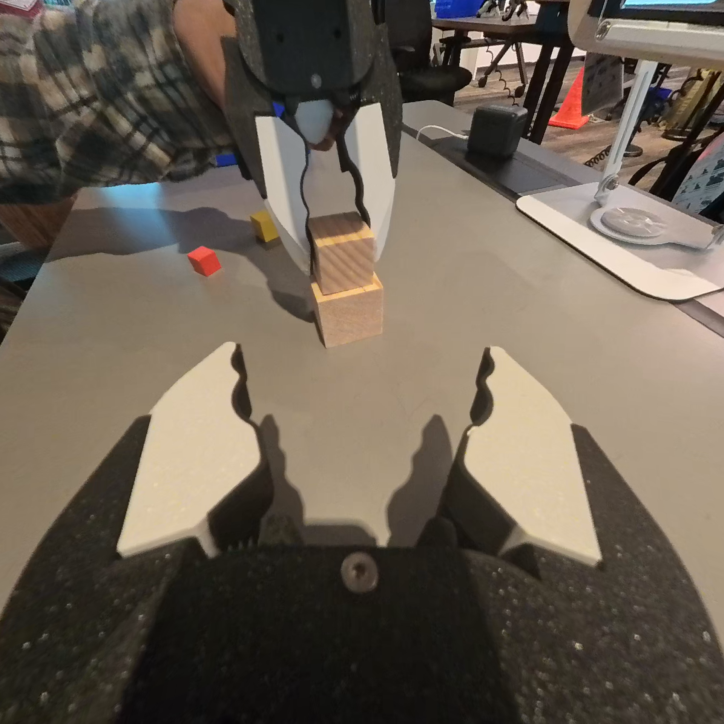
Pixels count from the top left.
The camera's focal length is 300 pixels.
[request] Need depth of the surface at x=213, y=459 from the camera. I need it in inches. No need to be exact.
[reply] Roughly 3 in.
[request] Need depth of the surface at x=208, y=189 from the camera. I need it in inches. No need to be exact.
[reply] Roughly 19 in.
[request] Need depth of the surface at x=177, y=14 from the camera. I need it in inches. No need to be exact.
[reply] Roughly 8 in.
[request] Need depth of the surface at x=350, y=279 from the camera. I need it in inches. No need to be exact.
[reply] Roughly 9 in.
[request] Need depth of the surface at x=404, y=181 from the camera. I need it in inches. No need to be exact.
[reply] Roughly 18 in.
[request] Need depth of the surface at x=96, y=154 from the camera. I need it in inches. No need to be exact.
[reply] Roughly 10 in.
